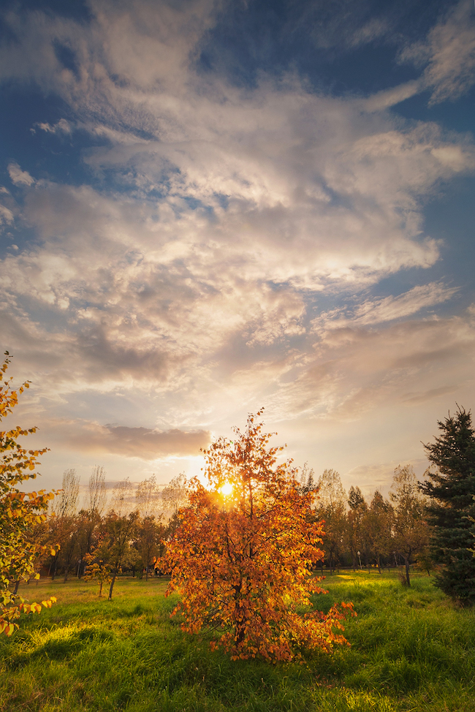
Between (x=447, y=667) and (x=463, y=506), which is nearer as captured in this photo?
(x=447, y=667)

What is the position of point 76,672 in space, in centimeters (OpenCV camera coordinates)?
(-450, 884, 923)

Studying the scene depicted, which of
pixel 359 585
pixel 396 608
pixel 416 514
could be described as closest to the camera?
pixel 396 608

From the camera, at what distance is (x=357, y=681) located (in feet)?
28.6

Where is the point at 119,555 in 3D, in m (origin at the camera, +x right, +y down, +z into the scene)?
(-10.22, 17.31, 28.64)

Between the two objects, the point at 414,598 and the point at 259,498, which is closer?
the point at 259,498

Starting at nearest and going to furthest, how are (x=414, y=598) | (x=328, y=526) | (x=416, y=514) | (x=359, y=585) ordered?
(x=414, y=598)
(x=359, y=585)
(x=416, y=514)
(x=328, y=526)

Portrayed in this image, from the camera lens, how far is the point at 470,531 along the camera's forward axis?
17.2 m

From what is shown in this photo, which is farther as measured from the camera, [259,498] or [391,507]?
[391,507]

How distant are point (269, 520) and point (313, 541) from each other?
160 centimetres

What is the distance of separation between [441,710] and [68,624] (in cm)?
1386

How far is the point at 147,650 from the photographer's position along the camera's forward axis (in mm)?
10328

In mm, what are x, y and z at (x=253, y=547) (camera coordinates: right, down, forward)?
(492, 6003, 10352)

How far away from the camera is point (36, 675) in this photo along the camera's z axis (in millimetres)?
9039

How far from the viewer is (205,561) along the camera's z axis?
10016 millimetres

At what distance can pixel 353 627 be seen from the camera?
12.6 meters

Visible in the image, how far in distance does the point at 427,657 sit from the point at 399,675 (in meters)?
1.33

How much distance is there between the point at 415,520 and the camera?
103 ft

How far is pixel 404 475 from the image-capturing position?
4847cm

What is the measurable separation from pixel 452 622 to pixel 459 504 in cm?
959

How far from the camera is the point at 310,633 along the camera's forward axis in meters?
9.82

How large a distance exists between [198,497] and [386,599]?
588 inches

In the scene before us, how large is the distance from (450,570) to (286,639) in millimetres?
13191
